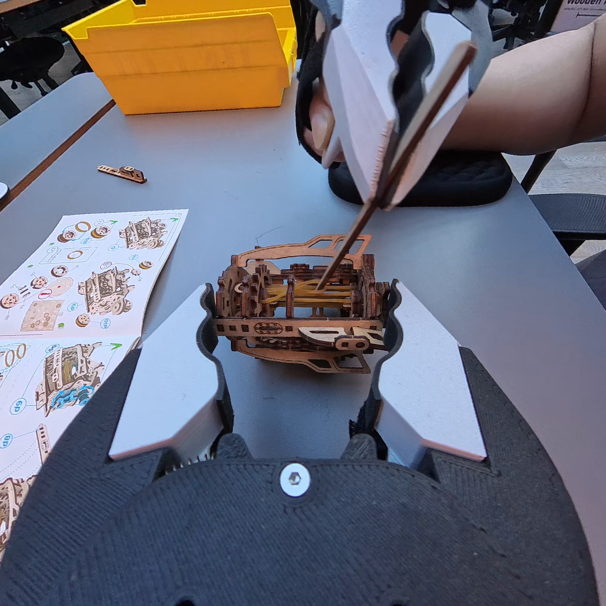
- Depth to the spot at pixel x=210, y=406, please.
- approx. 6.8 cm
- Please tell me the depth of the table at x=459, y=295 as seen from the camera.
- approx. 19.9 cm
- Checking: how far is the instruction sheet at x=82, y=282 from my camera right now?
- approx. 22.2 cm
- I want to know how far the yellow bin at x=190, y=62 is from the camera.
- approx. 35.8 cm
- In this picture, how far from the camera is the wooden stick at x=358, y=228?
- approx. 10.9 cm
